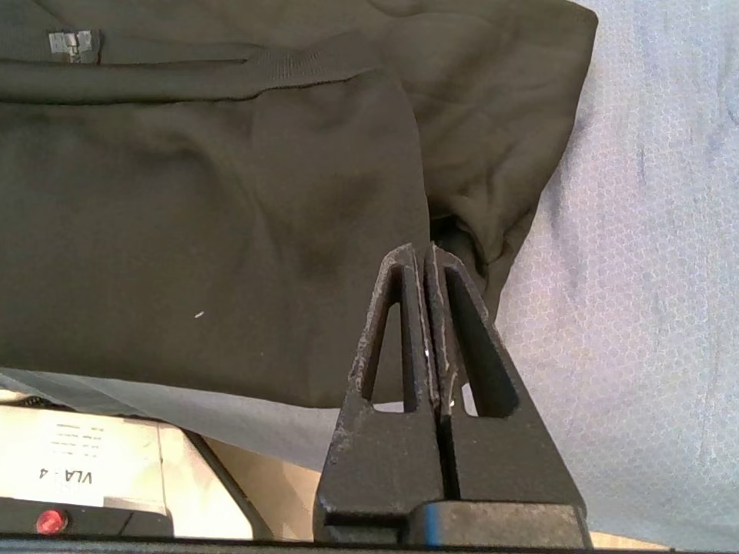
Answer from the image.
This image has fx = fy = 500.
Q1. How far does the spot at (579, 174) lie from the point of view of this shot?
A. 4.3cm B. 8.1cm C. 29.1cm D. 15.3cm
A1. C

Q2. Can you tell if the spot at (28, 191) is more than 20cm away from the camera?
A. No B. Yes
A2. B

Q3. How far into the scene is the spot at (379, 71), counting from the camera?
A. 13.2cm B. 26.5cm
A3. B

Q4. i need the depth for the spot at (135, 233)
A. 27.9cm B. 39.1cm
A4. A

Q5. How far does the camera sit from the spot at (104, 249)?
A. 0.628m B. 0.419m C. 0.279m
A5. C

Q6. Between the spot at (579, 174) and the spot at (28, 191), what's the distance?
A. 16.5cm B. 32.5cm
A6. B

